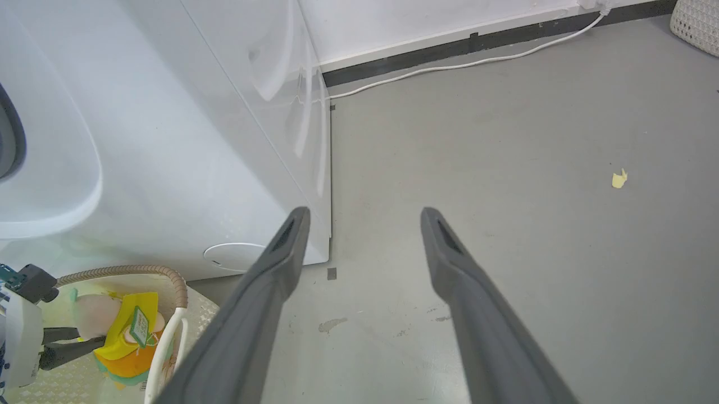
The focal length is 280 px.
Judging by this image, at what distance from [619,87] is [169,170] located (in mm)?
804

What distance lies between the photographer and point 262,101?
295 mm

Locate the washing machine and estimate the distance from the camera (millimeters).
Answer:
(168, 146), 222 millimeters

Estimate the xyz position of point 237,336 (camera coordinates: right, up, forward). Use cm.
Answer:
(-2.7, -3.1, 6.1)

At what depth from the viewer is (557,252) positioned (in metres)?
0.411

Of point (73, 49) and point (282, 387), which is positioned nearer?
point (73, 49)

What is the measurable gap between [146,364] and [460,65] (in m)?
0.858

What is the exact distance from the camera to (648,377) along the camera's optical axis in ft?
1.010

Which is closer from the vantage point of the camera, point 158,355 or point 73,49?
point 73,49

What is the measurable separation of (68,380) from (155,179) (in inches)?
16.91

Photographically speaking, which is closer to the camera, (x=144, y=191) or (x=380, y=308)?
(x=144, y=191)

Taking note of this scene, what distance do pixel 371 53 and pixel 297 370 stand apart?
2.300 feet

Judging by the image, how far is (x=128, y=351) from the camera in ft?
1.215

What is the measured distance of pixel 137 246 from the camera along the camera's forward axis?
1.174ft

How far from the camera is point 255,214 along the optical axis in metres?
0.312

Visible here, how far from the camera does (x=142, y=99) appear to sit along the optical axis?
0.185 m

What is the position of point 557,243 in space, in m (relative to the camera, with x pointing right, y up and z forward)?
(0.311, -0.067, 0.418)

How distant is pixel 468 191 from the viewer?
50.0 centimetres
